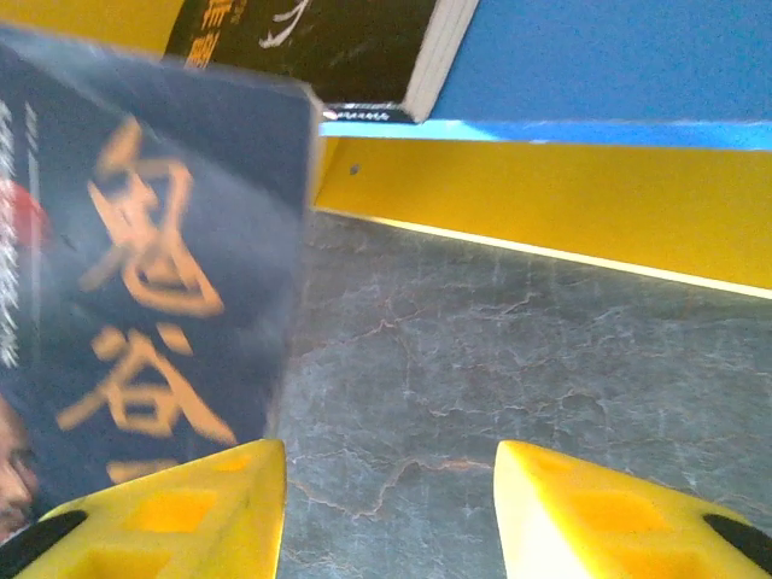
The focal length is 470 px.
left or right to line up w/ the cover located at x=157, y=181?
Left
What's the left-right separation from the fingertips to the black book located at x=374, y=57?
Left by 0.6 cm
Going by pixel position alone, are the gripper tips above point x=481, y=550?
Yes
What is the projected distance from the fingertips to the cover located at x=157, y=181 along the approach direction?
Around 4.0 cm
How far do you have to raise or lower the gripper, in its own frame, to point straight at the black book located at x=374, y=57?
Up by 7.2 cm
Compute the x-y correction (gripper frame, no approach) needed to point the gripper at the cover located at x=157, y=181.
Left by 5.5 cm; up by 4.7 cm
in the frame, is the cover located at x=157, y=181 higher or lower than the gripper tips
Higher
